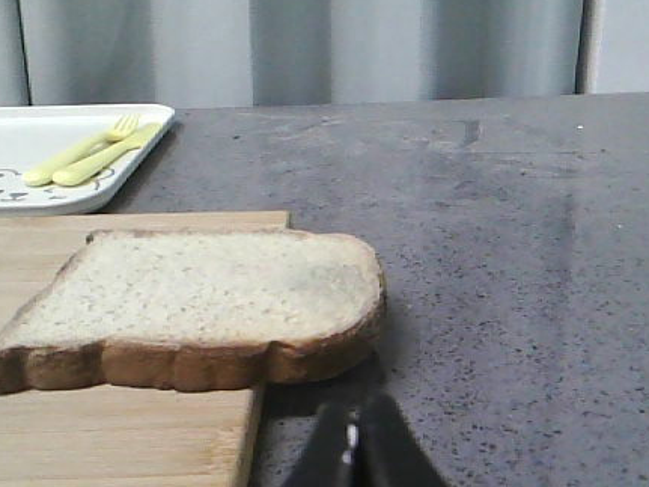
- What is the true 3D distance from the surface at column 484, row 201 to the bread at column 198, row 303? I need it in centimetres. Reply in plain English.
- I get 24.5cm.
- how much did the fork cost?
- i can't tell the fork's price from a photo.
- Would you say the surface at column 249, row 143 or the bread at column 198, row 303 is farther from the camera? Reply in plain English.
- The surface at column 249, row 143 is further away.
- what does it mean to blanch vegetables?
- boil briefly, then chill in ice water
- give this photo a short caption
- bread slice on a wooden board
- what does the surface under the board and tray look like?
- it's a dark grey, speckled countertop or tabletop.
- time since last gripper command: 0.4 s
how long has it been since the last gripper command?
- it's been 0.4 s since the last gripper command.
